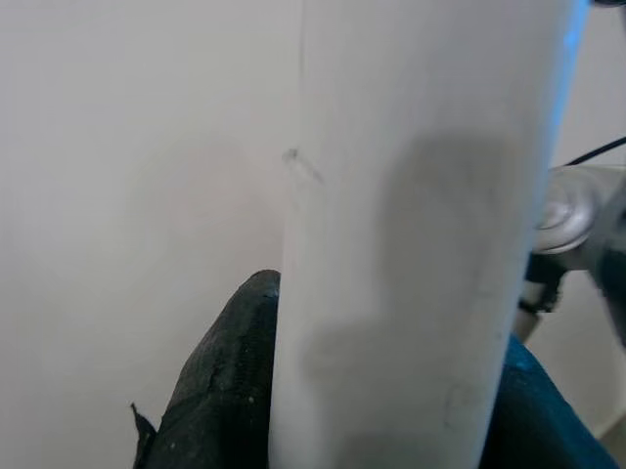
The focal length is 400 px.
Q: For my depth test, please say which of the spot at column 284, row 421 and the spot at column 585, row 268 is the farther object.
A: The spot at column 585, row 268
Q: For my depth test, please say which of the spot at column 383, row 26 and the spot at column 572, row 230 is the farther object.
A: The spot at column 572, row 230
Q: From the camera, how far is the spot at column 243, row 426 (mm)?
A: 59 mm
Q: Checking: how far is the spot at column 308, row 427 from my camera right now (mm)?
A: 59 mm
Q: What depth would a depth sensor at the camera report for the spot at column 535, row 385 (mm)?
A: 65 mm
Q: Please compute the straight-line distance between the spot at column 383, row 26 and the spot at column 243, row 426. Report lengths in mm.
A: 58 mm
